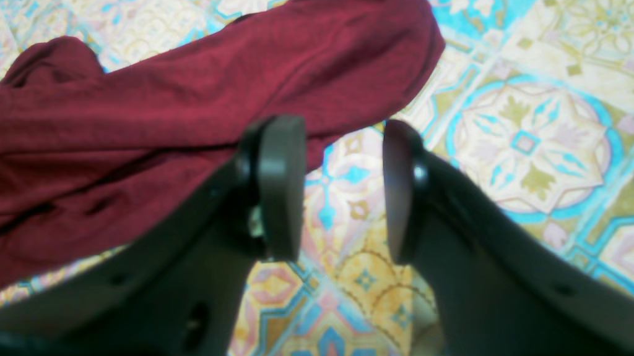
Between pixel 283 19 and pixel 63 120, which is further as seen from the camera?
pixel 63 120

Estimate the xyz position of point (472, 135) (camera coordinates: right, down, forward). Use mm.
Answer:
(94, -25, 196)

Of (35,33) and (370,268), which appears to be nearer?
(370,268)

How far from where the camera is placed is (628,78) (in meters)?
0.17

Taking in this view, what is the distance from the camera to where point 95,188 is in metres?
0.30

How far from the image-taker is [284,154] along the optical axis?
8.8 cm

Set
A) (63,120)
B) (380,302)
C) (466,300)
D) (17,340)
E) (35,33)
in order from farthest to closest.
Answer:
(35,33) > (63,120) > (380,302) > (466,300) > (17,340)

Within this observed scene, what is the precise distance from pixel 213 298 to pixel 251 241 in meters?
0.02

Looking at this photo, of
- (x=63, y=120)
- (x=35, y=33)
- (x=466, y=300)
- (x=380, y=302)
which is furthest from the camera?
(x=35, y=33)

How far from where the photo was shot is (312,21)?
0.730ft

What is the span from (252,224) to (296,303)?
0.13 meters

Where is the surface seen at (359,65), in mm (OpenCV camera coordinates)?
(29, -76, 223)

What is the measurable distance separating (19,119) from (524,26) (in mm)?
391

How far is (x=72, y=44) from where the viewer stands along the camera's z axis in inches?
14.72

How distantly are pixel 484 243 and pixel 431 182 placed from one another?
0.073 feet

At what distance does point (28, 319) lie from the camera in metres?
0.05

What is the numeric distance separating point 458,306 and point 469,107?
0.16 meters

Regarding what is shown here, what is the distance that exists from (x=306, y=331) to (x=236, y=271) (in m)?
0.13

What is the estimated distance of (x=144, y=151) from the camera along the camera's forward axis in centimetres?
26.7

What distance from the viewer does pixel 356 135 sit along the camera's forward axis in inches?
8.95

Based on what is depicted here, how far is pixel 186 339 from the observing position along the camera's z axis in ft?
0.23

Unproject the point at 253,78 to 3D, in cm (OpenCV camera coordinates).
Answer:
(-4.3, -6.8, 23.0)

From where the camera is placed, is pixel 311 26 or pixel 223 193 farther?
pixel 311 26
